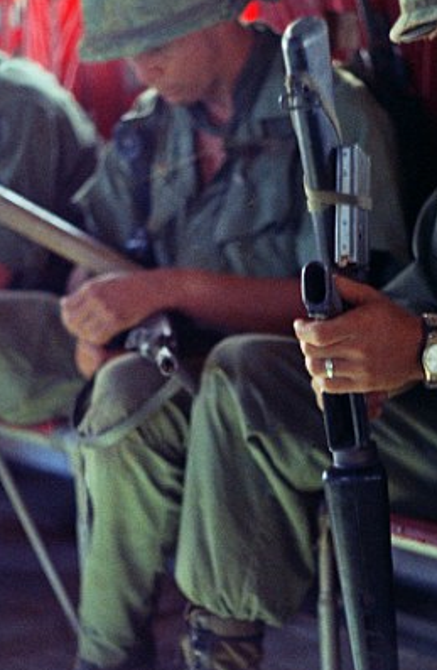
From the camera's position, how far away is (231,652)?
9.04 ft

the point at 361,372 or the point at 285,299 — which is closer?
the point at 361,372

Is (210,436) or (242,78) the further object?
(242,78)

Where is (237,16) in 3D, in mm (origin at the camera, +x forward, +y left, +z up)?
(3199, -38, 655)

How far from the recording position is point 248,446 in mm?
2616

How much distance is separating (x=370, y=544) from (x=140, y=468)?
0.72m

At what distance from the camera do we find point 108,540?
290 cm

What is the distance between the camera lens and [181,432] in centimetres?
287

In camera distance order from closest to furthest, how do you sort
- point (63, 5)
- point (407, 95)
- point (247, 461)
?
point (247, 461) < point (407, 95) < point (63, 5)

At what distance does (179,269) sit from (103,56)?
1.65 feet

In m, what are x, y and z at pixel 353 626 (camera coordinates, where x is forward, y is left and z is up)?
(2.27, -0.20, -0.43)

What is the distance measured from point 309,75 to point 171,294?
0.94 metres

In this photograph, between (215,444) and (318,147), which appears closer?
(318,147)

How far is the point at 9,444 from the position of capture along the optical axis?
16.5ft

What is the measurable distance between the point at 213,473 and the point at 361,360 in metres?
0.53

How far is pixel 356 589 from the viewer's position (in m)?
2.26

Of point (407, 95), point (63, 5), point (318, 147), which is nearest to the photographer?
point (318, 147)

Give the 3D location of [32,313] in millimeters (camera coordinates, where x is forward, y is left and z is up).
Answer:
(3447, 414, 49)

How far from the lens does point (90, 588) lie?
9.69ft

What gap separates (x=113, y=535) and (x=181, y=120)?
971mm

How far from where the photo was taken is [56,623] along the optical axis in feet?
12.9

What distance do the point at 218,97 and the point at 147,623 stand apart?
1.11m

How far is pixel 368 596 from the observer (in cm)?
227
